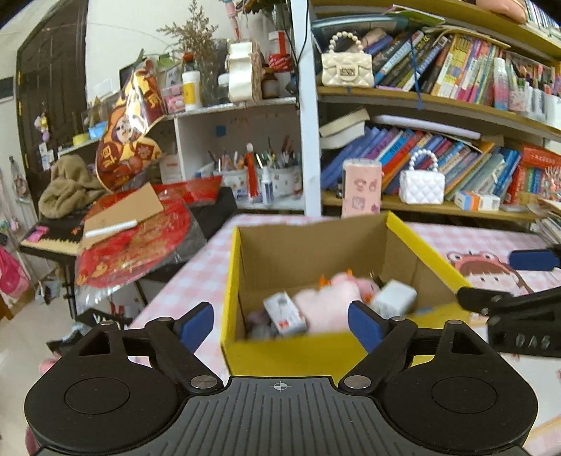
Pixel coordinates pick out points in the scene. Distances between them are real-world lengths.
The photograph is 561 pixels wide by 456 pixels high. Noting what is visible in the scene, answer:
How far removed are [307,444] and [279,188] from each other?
0.774 meters

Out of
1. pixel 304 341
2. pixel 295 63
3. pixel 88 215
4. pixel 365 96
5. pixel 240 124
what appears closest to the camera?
pixel 304 341

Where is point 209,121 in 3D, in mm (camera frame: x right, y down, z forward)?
(-266, -436, 859)

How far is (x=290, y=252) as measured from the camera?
0.383 metres

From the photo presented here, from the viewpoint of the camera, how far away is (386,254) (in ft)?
1.310

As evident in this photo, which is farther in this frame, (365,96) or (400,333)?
(365,96)

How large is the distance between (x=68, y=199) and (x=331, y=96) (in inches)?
37.95

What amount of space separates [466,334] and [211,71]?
858mm

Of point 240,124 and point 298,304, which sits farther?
point 240,124

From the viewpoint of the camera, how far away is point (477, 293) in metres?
0.131

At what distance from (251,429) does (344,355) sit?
168 millimetres

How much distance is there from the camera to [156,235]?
1.815 feet

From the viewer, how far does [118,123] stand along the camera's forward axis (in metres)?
0.641

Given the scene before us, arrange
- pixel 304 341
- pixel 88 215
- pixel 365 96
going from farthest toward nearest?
pixel 88 215 > pixel 365 96 > pixel 304 341

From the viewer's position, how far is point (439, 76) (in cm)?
49.1

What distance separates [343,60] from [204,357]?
0.633m

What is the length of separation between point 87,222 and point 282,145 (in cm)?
67.3

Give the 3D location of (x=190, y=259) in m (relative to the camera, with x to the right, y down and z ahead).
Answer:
(-0.186, 0.037, 0.510)

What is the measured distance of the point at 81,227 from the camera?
0.651m

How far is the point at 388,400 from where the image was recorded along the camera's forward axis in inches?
1.97

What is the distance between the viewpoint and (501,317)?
94 mm

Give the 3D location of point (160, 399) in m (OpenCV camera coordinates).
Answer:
(-0.029, 0.038, 0.050)

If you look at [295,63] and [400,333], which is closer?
[400,333]
